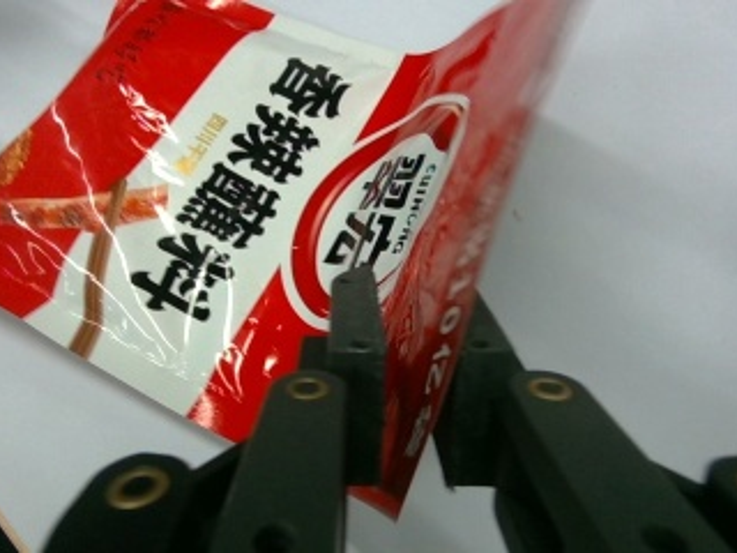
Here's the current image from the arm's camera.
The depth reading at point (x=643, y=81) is 185mm.
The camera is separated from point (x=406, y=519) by 126mm.
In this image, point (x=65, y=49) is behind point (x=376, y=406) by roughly 139mm.
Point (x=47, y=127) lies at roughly 156mm from the camera.
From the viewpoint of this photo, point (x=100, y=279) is 147mm away.
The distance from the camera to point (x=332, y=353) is 77mm.
